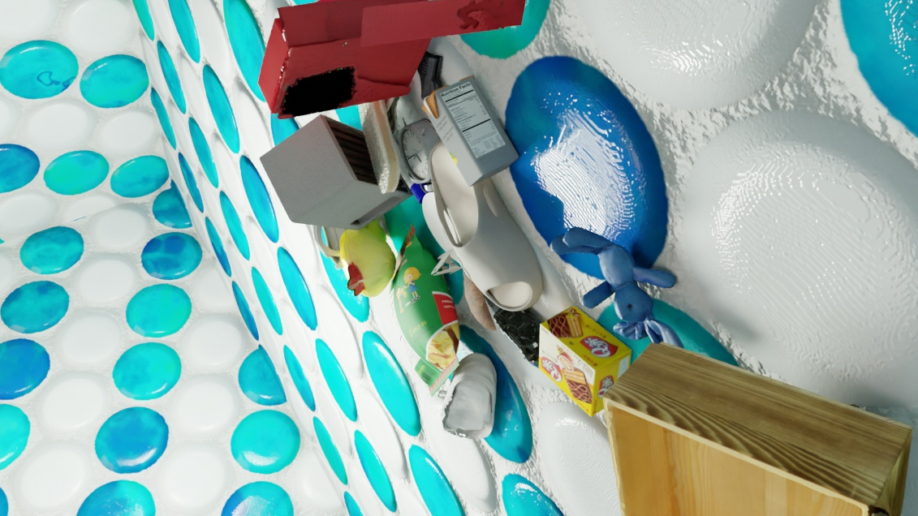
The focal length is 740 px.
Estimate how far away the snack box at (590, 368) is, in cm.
92.9
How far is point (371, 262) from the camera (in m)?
1.289
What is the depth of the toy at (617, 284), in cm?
81.3
